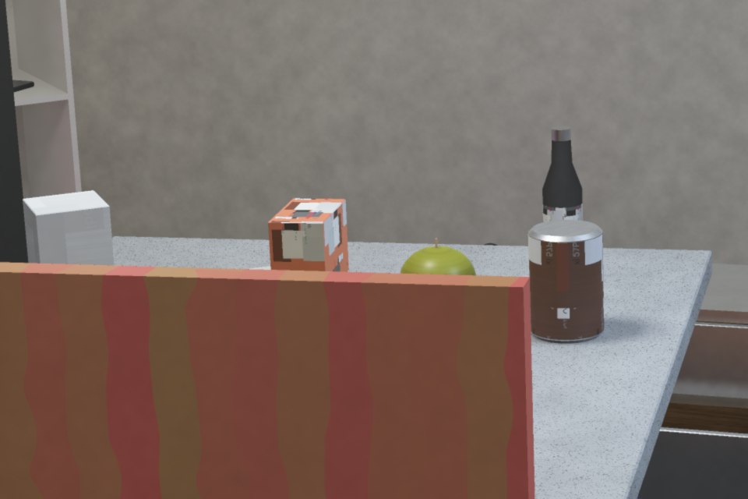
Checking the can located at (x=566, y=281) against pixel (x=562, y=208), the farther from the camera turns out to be pixel (x=562, y=208).
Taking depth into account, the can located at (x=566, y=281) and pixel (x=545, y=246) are 0.04 metres apart.
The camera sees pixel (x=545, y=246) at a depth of 2.02 metres.
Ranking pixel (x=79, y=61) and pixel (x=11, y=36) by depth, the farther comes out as pixel (x=79, y=61).
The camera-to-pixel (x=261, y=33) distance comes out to 4.42 metres.
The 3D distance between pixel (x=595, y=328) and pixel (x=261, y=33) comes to 2.47 metres.
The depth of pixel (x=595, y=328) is 2.05 metres.
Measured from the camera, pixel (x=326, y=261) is 1.95 metres away.
